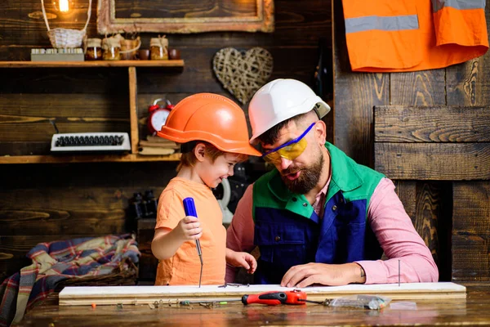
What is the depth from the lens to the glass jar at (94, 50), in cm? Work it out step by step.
Opposite edges: (93, 38), (93, 60)
True size across the view ≈ 16.3 cm
Size in the image = 60 - 38 = 22 px
Focal length ≈ 580 px
Depth = focal length * true size / size in the image = 580 * 16.3 / 22 = 429.7 cm
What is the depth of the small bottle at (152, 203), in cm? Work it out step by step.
Opposite edges: (150, 189), (153, 217)
True size across the view ≈ 21.5 cm
Size in the image = sqrt((153 - 150)^2 + (217 - 189)^2) = 28 px
Depth = focal length * true size / size in the image = 580 * 21.5 / 28 = 445.4 cm
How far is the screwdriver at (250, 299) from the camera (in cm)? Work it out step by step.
Opposite edges: (181, 300), (306, 300)
True size across the view ≈ 36.4 cm
Size in the image = 306 - 181 = 125 px
Depth = focal length * true size / size in the image = 580 * 36.4 / 125 = 168.9 cm
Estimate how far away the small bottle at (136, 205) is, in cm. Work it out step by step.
Opposite edges: (134, 192), (140, 218)
True size across the view ≈ 20.4 cm
Size in the image = sqrt((140 - 134)^2 + (218 - 192)^2) = 27 px
Depth = focal length * true size / size in the image = 580 * 20.4 / 27 = 438.2 cm
